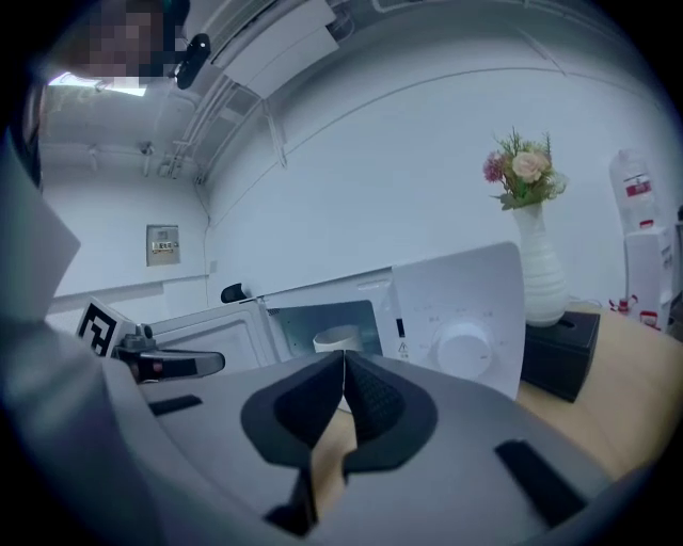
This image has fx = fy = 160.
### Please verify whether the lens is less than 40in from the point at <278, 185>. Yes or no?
no

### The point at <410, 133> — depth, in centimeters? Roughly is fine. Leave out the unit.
76

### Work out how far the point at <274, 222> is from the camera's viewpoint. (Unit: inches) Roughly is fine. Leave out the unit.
52

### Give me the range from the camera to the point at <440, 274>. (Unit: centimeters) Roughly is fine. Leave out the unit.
11

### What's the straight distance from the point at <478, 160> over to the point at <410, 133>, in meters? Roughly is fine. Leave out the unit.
0.43

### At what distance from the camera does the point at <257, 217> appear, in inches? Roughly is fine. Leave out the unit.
57

